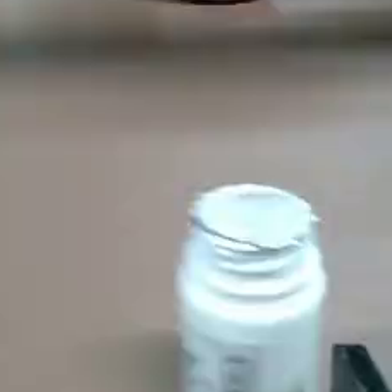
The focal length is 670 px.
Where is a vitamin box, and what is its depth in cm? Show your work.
Location: (251, 317)
Endpoints: (177, 310), (322, 321)
Size in pixels = √((322 - 177)² + (321 - 310)²) = 145 px
Real size ≈ 3.4 cm
Distance from the camera = focal length · real size / size in pixels = 670 · 3.4 / 145 = 15.7 cm
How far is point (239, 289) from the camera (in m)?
0.14
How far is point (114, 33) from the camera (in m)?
0.51
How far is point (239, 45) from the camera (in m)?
0.47
